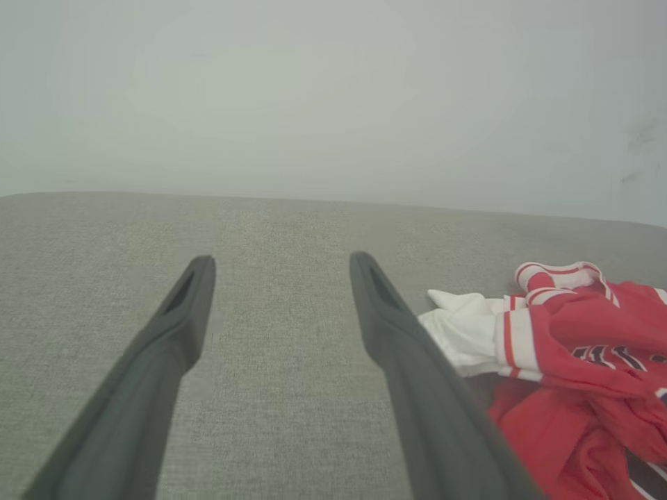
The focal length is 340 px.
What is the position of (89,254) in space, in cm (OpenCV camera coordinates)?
(-23.0, 0.5, 29.5)

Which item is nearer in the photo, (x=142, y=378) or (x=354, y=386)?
(x=142, y=378)

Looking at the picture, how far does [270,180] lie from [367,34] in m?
0.289

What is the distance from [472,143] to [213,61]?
0.477 metres

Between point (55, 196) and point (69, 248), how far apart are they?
0.166 metres

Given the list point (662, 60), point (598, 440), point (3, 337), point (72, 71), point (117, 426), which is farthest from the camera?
point (662, 60)

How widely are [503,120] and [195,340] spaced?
2.277 feet

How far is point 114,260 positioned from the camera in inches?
11.51

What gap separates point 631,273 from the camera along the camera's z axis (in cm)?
40.5

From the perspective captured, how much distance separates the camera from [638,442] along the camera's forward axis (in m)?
0.165

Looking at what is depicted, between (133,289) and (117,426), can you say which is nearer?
(117,426)

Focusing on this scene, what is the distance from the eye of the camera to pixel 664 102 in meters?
0.654

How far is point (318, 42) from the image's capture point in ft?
1.688

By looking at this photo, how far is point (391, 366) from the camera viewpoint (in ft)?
0.255

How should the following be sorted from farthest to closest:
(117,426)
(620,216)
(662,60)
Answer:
(620,216) > (662,60) > (117,426)

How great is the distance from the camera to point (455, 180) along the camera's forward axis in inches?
26.84

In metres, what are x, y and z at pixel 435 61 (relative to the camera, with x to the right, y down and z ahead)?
(0.167, -0.309, 0.557)

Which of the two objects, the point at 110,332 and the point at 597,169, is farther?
the point at 597,169

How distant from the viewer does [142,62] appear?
0.489 meters

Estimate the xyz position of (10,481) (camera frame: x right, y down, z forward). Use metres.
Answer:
(-0.163, 0.119, 0.150)

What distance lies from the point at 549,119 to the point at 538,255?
0.378 m

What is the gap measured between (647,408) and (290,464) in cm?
18.1

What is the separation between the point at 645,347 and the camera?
0.215 m
